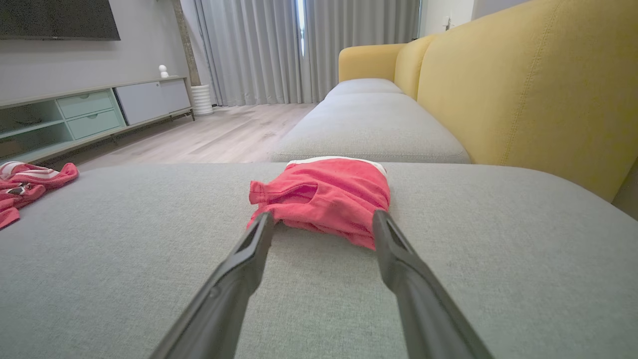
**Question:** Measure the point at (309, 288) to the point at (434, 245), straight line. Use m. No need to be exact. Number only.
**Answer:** 0.14

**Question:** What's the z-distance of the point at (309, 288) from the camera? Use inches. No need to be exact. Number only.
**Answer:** 9

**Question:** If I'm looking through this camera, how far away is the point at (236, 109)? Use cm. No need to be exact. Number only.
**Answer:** 352

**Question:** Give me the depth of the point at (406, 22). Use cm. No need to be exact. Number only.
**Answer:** 302

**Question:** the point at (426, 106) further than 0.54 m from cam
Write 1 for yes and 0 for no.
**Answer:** 1

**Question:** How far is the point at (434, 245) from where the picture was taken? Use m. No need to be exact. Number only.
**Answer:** 0.25

